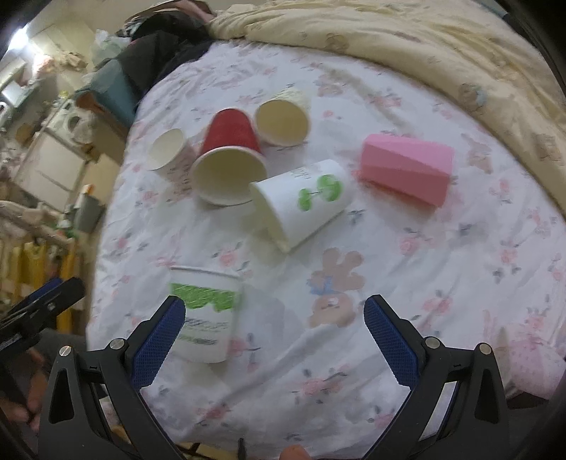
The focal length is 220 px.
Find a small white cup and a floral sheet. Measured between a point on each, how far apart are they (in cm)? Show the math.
Small white cup: at (295, 202), depth ≈ 17.1 cm
Floral sheet: at (336, 390), depth ≈ 14.4 cm
Gap in the image plane ≈ 16.1 cm
Depth gap = 17.1 - 14.4 = 2.7 cm
Straight-line distance = √(gap in the image plane² + depth gap²) = √(16.1² + 2.7²) = 16.3 cm
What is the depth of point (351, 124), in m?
0.262
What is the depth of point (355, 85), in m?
0.280
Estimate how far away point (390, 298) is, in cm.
17.1
